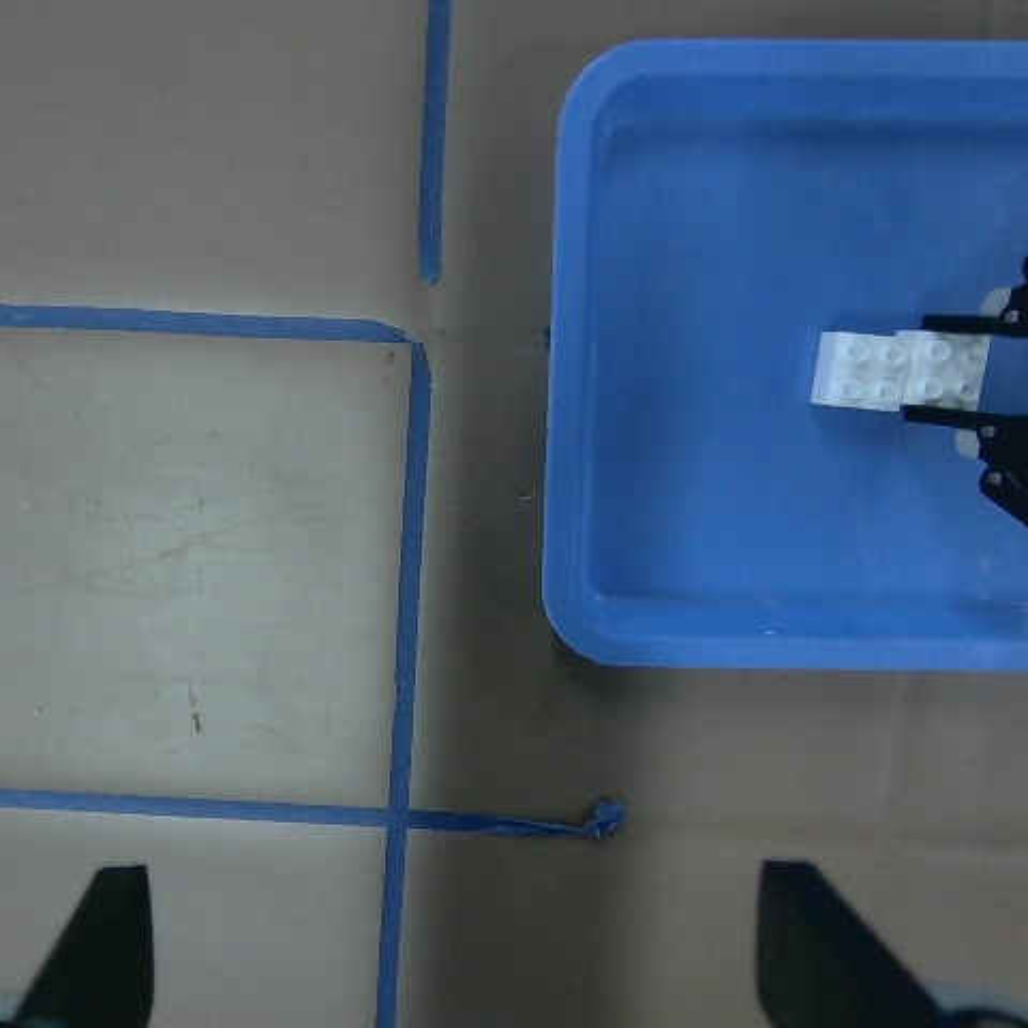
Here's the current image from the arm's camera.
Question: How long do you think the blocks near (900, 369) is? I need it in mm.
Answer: I'd say 71 millimeters.

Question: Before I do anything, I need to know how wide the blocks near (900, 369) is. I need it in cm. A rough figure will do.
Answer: I'd say 3 centimeters.

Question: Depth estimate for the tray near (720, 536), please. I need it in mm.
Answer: The tray near (720, 536) sits about 468 millimeters away.

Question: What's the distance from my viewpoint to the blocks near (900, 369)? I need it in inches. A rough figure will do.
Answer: About 17 inches from the camera.

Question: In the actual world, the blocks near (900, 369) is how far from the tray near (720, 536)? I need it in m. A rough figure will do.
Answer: 0.11 meters or so.

